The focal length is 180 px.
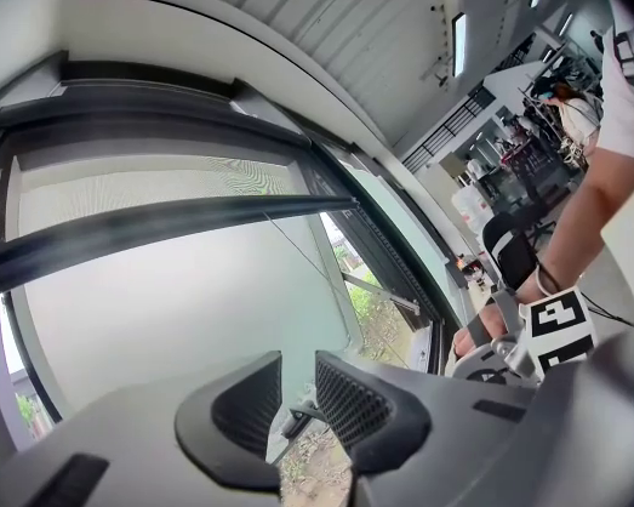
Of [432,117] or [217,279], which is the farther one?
[432,117]

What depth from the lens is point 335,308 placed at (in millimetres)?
674

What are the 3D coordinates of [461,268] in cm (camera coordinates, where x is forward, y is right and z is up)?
(181.2, 163.9, -15.0)

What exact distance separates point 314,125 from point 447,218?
2.374 metres

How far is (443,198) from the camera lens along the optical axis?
2.542 m

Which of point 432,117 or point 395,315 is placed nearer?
point 395,315

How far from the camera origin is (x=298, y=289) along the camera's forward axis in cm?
55.6

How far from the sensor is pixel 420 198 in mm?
2755

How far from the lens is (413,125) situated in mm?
3174

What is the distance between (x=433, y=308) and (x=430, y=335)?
0.098 metres

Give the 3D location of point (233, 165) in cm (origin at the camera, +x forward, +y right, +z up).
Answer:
(47.2, -23.6, 25.8)

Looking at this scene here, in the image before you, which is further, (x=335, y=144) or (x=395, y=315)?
(x=335, y=144)

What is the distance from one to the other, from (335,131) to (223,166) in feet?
5.886

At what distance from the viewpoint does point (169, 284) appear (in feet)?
0.924

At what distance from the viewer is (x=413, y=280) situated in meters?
0.549

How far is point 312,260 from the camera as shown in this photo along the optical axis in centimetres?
65.1

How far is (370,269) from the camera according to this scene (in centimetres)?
65.9

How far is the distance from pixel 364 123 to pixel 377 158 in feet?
3.309

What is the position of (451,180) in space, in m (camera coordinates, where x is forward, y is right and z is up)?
(2.411, 2.057, 1.131)

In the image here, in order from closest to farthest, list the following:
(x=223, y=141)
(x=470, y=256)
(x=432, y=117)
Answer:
(x=223, y=141), (x=470, y=256), (x=432, y=117)

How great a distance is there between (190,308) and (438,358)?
1.889 feet

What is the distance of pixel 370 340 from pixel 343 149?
210.2 cm

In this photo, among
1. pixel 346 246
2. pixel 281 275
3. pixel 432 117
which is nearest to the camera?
pixel 281 275
